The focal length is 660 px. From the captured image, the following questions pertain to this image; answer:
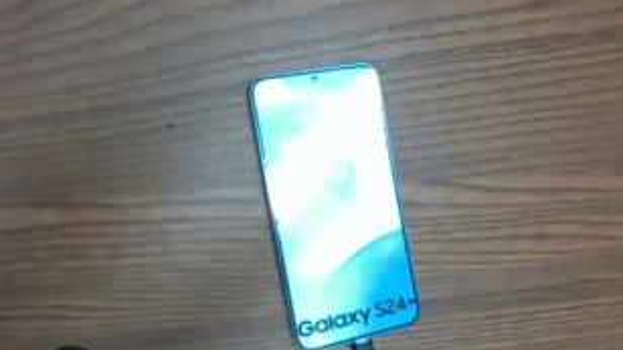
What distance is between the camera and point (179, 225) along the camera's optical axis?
0.377 m

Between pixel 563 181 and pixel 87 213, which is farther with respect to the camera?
pixel 563 181

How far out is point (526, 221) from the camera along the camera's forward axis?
41.4cm

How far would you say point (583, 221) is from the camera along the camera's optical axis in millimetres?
422

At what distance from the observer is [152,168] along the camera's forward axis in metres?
0.377

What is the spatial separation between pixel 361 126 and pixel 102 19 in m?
0.152

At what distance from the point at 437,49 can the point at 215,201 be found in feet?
0.538

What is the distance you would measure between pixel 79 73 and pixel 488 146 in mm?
240

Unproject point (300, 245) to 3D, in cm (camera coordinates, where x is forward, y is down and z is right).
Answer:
(38.0, 4.0, -0.5)

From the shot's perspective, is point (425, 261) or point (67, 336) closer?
point (67, 336)

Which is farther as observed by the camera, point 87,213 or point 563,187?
point 563,187

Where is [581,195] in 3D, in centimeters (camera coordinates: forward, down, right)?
(42.2, 1.4, 18.2)

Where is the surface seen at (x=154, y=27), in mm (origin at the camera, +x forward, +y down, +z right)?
(380, -82, -84)

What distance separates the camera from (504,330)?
40.8 cm

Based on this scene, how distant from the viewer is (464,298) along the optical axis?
0.405 m

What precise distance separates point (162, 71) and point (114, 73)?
2.5 centimetres

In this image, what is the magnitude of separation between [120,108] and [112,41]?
37 millimetres

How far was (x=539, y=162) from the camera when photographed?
0.418 meters

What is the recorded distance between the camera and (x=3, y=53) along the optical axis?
366mm

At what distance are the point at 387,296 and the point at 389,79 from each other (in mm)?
130

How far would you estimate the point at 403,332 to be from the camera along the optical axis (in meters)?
0.397
